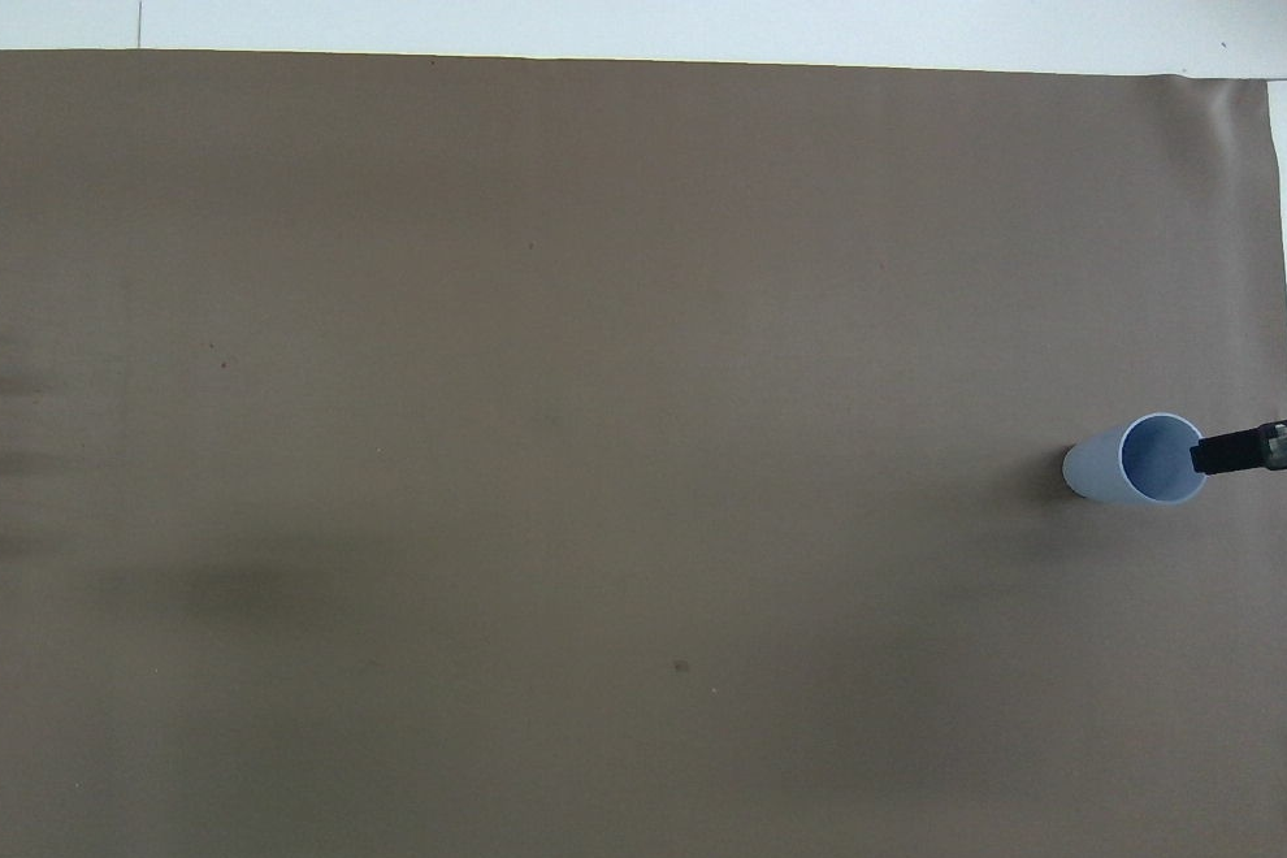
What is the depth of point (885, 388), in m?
0.856
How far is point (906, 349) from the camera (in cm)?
86.3
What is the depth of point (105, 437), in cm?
84.5
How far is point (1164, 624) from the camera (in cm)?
84.1
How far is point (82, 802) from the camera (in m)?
0.814
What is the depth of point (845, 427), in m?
0.851
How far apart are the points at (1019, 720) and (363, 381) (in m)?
0.704
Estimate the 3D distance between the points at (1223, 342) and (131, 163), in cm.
109.0
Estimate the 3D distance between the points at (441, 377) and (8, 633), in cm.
47.5
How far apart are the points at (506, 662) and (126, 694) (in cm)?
35.2
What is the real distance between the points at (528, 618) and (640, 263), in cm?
36.4
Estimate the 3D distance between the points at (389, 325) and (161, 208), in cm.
25.4
